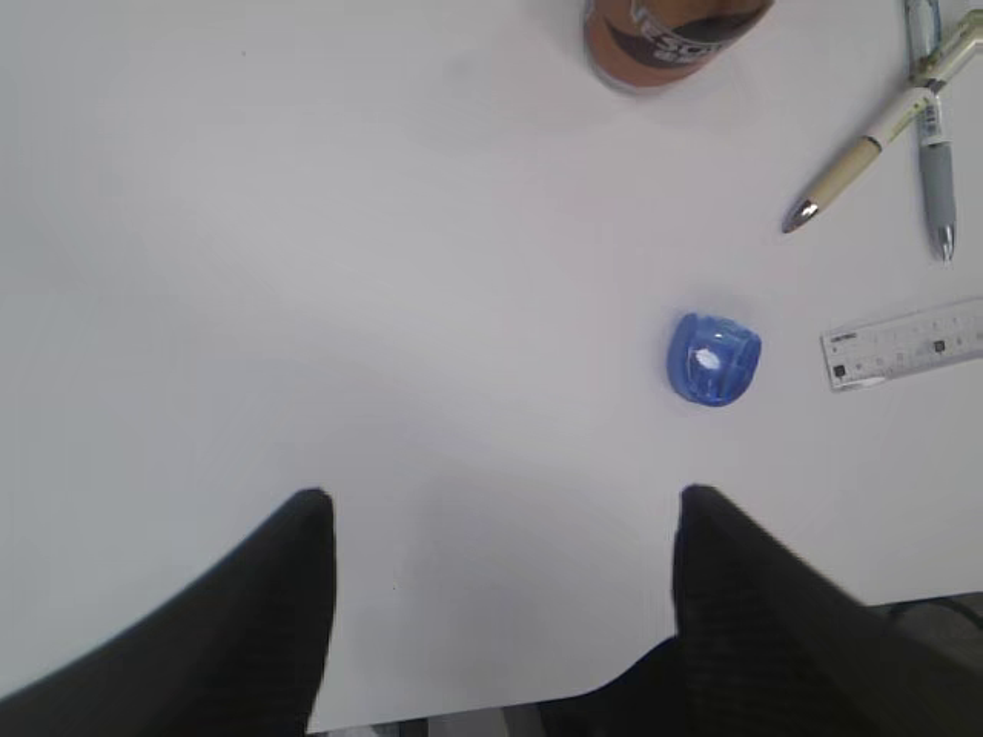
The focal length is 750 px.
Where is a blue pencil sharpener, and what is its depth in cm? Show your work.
Location: (714, 352)
Endpoints: (697, 403), (726, 319)
Apparent size = sqrt((726 - 697)**2 + (403 - 319)**2) = 89 px
Physical size ~ 4.1 cm
Depth = focal length * physical size / apparent size = 750 * 4.1 / 89 = 34.6 cm
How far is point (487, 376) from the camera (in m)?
0.34
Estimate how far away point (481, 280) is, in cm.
34.2
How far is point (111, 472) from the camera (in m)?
0.32
